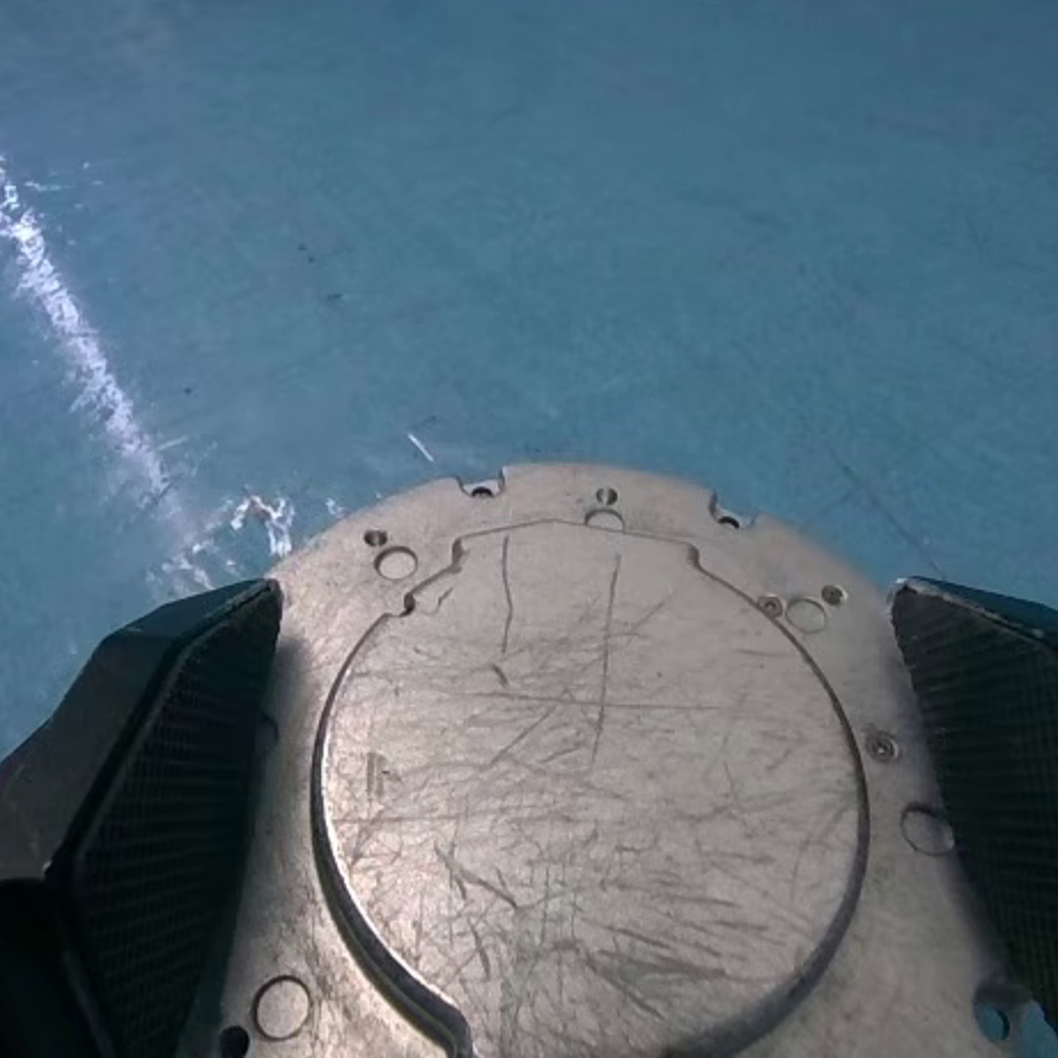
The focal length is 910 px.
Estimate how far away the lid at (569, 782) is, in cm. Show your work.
Actual span ≈ 5.3 cm
Edges: (393, 615), (792, 995)
Apparent span = √((792 − 393)² + (995 − 615)²) = 551 px
Distance from the camera = focal length × actual span ÷ apparent span = 910 × 5.3 ÷ 551 = 8.8 cm
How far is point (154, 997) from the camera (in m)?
0.070
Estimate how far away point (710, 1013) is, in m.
0.072
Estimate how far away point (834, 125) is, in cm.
24.9
